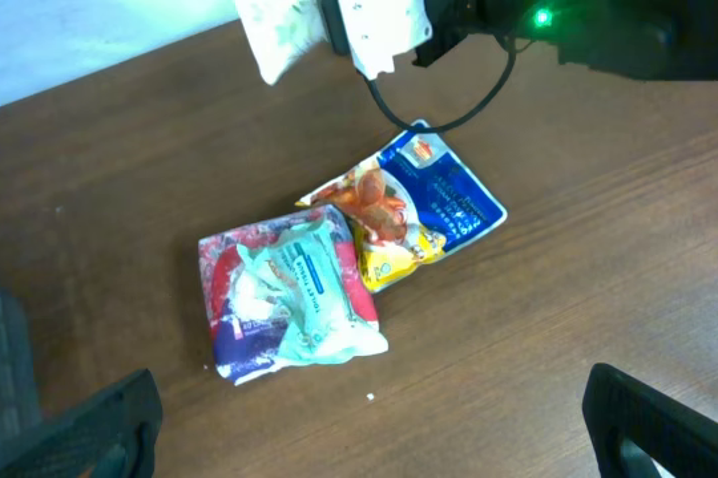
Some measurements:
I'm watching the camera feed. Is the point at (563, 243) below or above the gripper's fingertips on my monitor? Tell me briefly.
In the photo, the point at (563, 243) is above the gripper's fingertips.
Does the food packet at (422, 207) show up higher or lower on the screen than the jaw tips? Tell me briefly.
The food packet at (422, 207) is higher in the shot.
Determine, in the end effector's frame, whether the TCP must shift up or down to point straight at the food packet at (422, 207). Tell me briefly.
You'd move down.
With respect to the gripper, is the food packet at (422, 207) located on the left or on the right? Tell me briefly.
Hmm, right.
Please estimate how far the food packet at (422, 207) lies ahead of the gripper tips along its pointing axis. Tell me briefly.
31.8 centimeters.
